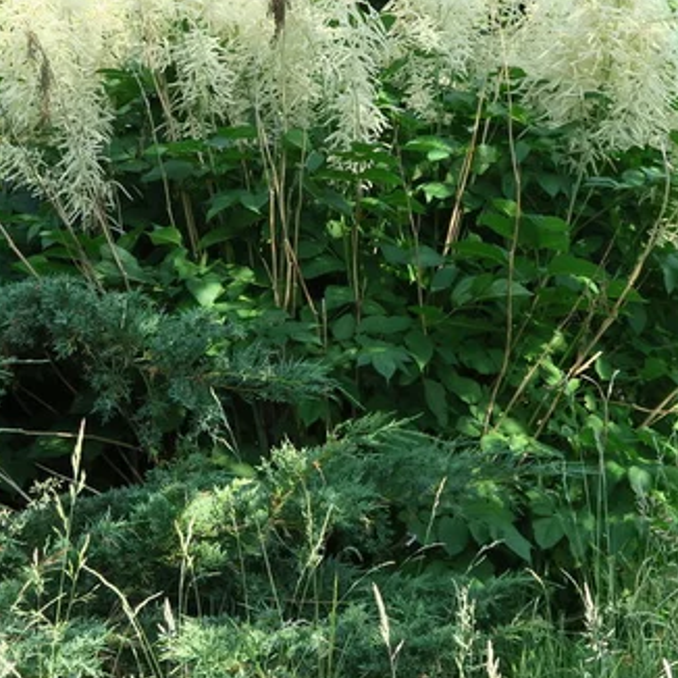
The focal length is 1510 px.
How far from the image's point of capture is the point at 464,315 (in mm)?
3984

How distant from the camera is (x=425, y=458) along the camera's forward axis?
346cm

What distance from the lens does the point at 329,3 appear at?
156 inches

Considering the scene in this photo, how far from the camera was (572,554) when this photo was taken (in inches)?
148

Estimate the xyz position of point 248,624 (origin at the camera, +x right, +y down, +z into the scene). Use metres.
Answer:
(-0.18, 0.59, 3.13)

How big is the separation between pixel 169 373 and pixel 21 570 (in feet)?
2.05

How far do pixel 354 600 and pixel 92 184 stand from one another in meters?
1.19

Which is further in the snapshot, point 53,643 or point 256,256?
point 256,256

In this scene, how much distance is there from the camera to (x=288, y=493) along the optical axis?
3.24 metres

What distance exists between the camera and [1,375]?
3.45 m

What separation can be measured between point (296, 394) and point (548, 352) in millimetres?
784

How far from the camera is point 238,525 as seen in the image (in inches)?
127

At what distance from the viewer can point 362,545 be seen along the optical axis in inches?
149

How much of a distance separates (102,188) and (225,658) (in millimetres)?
1301

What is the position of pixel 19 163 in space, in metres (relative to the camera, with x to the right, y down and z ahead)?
(-0.80, -0.44, 3.83)

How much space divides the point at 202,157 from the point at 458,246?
69 cm

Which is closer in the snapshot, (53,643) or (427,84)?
(53,643)

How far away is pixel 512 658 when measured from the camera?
368 centimetres

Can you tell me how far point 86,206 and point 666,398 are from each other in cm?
158

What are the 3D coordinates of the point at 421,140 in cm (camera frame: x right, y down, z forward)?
(21, -51, 382)

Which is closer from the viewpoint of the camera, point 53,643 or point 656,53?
point 53,643
